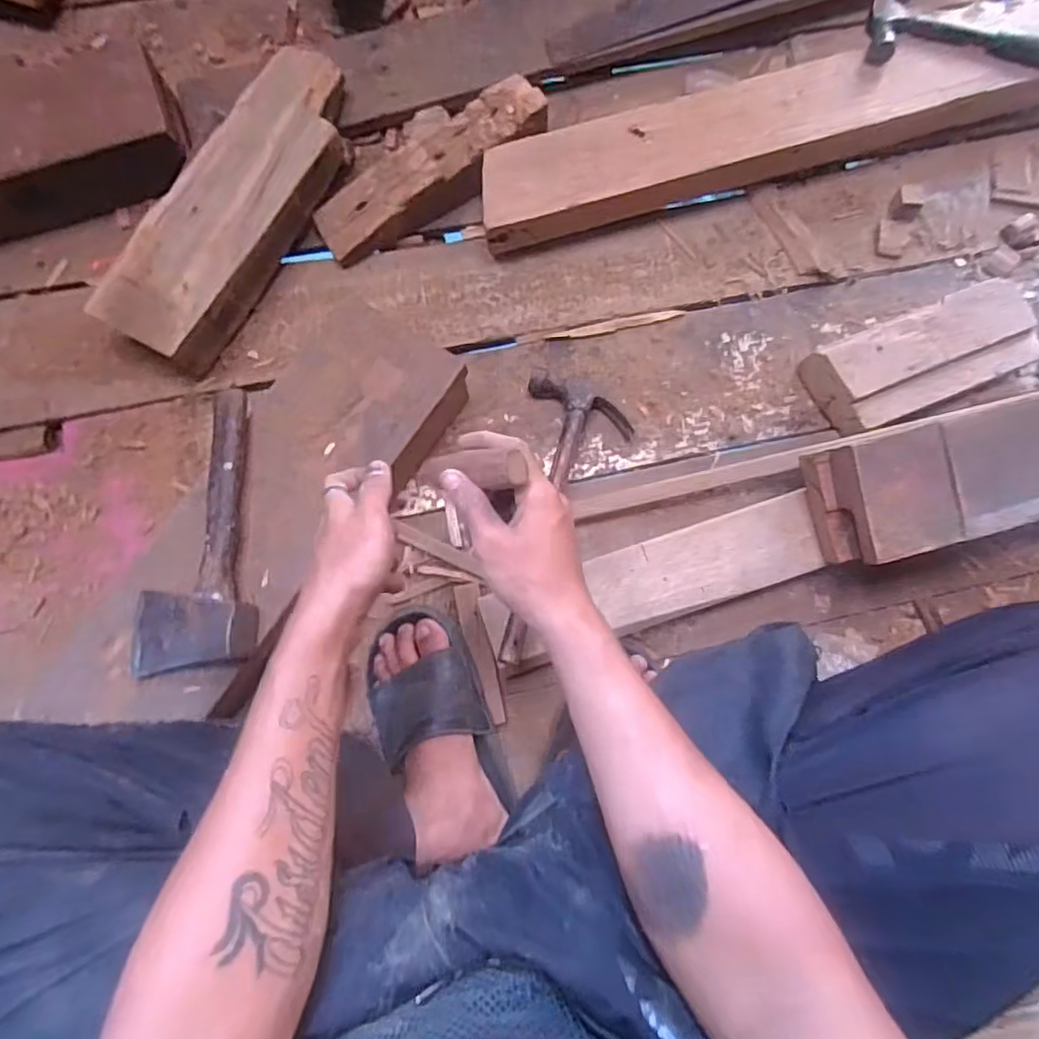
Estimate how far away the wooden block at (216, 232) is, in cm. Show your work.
Endpoints: (333, 61), (137, 344)
Real size ≈ 37.7 cm
Apparent size = √((333 − 137)² + (344 − 61)²) = 344 px
Focal length ≈ 630 px
Depth = focal length × real size ÷ apparent size = 630 × 37.7 ÷ 344 = 69.0 cm
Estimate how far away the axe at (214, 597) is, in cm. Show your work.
Endpoints: (218, 394), (218, 667)
Real size ≈ 25.1 cm
Apparent size = 667 − 394 = 273 px
Depth = focal length × real size ÷ apparent size = 630 × 25.1 ÷ 273 = 57.9 cm
